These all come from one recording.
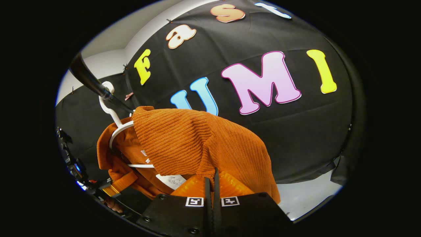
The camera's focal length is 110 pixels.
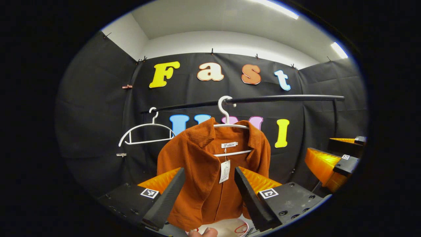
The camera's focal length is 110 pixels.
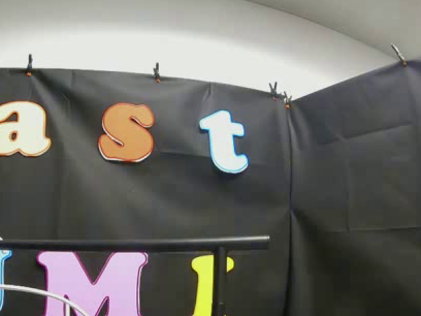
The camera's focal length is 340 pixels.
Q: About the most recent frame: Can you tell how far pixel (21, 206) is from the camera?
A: roughly 88.8 centimeters
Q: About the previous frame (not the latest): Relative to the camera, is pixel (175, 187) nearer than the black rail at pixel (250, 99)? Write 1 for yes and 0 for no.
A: 1
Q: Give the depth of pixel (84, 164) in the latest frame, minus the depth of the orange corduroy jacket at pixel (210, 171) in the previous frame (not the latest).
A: 79.2 centimeters
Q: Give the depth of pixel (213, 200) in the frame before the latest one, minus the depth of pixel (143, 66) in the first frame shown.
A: -33.2 centimeters
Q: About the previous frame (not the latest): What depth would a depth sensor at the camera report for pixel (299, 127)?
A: roughly 79.3 centimeters
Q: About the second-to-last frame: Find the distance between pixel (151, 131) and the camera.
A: roughly 81.7 centimeters
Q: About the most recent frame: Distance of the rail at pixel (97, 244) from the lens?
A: roughly 39.7 centimeters
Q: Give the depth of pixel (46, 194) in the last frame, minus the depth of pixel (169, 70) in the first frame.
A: 34.6 centimeters
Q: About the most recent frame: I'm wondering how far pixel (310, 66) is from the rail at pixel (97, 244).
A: roughly 236.5 centimeters
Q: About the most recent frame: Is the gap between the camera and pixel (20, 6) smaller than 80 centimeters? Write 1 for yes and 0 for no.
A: 0
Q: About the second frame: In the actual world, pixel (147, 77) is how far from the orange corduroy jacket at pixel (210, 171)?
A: roughly 110.1 centimeters
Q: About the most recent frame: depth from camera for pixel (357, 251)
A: roughly 107.6 centimeters
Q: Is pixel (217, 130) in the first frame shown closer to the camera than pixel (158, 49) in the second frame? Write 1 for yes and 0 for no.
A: 1
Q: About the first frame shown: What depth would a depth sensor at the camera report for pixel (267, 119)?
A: roughly 51.6 centimeters
